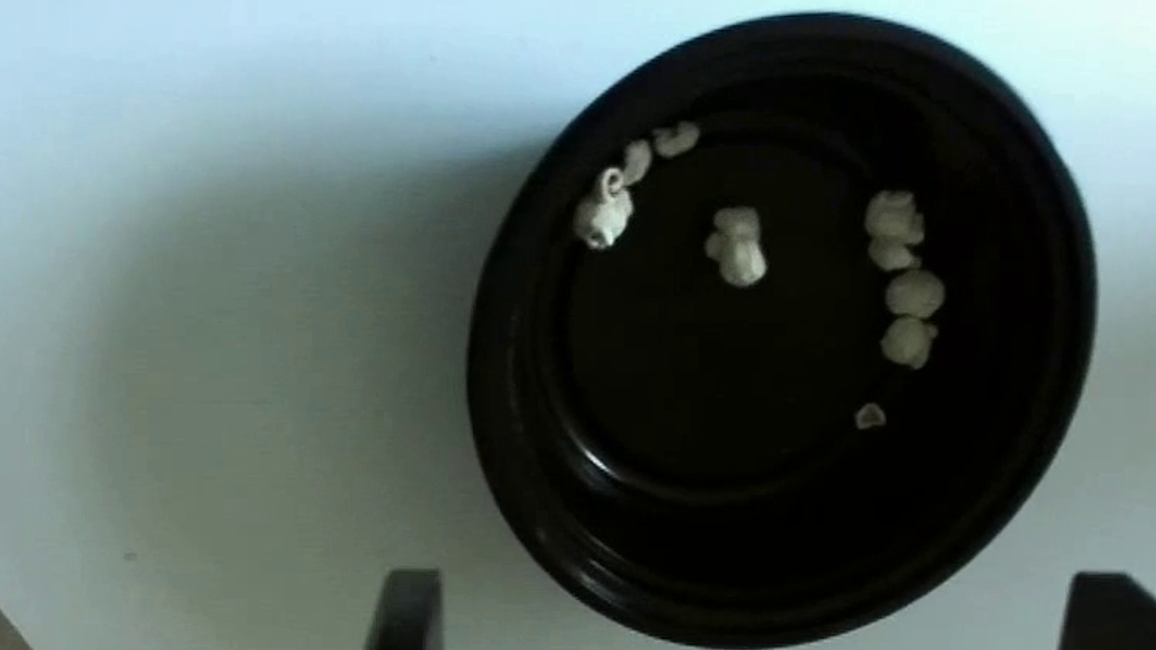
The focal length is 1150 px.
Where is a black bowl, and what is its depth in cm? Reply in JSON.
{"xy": [743, 522], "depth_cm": 38.4}
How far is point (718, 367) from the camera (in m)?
0.367
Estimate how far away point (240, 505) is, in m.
0.366
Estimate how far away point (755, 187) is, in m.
0.345
